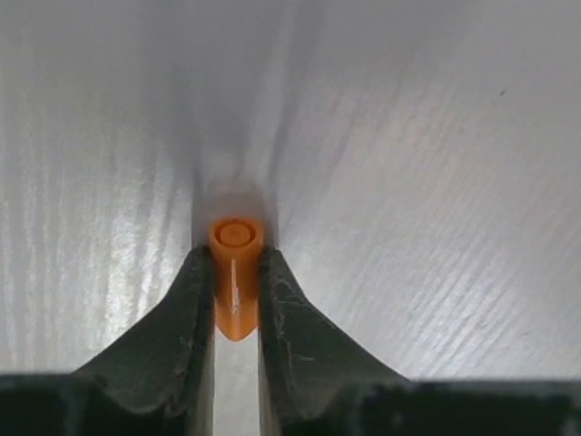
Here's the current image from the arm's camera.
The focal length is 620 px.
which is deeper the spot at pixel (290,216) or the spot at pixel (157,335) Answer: spot at pixel (290,216)
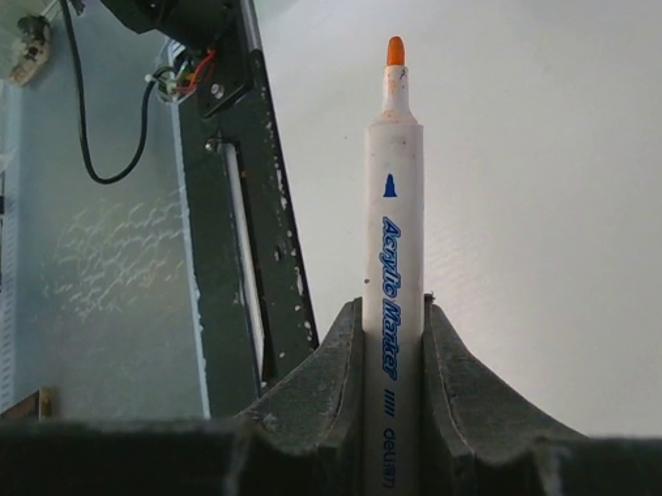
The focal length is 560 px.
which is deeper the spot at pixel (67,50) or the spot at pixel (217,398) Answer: spot at pixel (67,50)
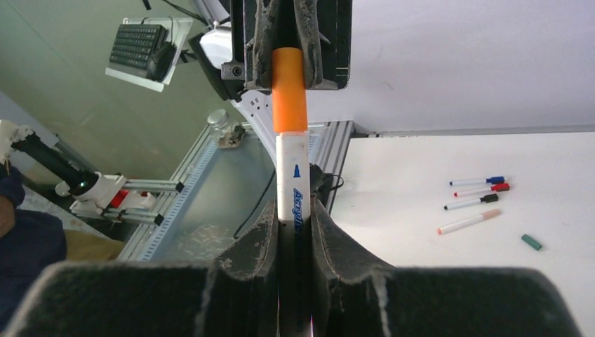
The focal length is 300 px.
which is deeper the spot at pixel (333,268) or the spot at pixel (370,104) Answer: spot at pixel (370,104)
